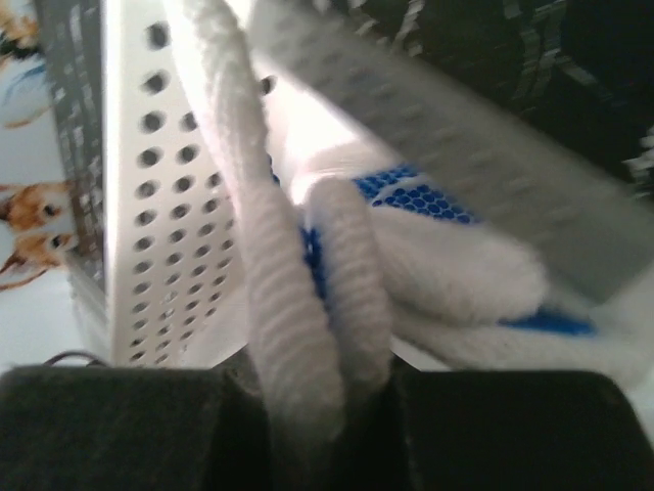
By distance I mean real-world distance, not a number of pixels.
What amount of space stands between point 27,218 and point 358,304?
60.3 centimetres

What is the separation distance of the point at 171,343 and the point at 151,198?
11.4 centimetres

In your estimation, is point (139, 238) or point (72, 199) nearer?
point (139, 238)

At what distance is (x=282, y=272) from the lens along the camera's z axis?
7.0 cm

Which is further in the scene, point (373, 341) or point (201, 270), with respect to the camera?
point (201, 270)

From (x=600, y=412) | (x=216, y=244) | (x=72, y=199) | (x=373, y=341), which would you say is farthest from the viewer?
(x=72, y=199)

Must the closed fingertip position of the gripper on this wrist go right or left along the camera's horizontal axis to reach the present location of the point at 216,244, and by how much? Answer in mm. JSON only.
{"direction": "left", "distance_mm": 54}

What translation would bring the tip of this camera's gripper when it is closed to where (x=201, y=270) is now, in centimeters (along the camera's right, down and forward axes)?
(-6.4, -0.9, 6.4)

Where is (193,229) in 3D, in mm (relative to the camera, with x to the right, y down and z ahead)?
(-62, -9, 186)

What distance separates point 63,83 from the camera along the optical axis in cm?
39.4

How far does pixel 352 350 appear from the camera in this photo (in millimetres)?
71

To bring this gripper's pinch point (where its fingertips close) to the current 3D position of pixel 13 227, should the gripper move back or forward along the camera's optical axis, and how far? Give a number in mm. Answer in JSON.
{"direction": "forward", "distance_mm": 364}

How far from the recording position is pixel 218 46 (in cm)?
9.0

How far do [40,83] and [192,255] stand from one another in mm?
443

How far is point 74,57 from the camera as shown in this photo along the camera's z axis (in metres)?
0.361

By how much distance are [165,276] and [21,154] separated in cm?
43.9

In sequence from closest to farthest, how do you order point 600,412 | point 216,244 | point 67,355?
point 600,412, point 216,244, point 67,355

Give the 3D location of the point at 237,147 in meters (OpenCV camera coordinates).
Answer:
(-0.019, -0.022, 0.086)

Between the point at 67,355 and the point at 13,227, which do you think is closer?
the point at 13,227

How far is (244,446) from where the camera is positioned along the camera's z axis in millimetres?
37

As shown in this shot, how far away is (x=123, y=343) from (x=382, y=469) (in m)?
0.211

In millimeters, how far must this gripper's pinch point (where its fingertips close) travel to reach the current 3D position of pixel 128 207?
85

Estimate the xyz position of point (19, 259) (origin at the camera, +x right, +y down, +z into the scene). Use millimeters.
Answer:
(-415, 13, 533)

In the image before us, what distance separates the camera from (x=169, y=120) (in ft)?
0.464

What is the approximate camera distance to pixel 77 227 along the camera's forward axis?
501mm

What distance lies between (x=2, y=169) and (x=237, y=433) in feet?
1.977

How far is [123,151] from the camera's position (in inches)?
5.50
